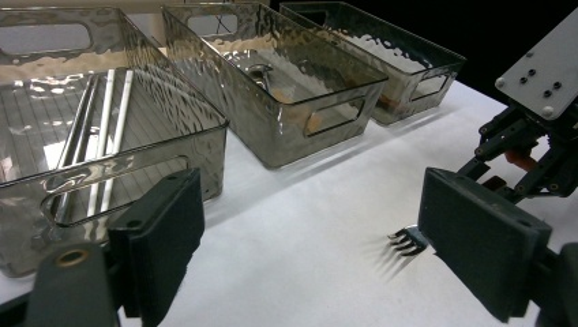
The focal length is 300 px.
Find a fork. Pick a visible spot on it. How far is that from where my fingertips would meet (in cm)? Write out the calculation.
Where the fingertips would meet: pixel (314, 183), depth ≈ 11.4 cm
Fork: pixel (408, 241), depth ≈ 25.7 cm
Ahead = object depth - fingertip depth = 25.7 - 11.4 = 14.3 cm
Right of the fingertips ≈ 9.5 cm
Down from the fingertips ≈ 6.1 cm
Total distance = √(ahead² + right² + down²) = √(14.3² + 9.5² + 6.1²) = 18.2 cm
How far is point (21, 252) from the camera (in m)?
0.169
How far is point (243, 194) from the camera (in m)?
0.266
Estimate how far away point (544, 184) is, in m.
0.244
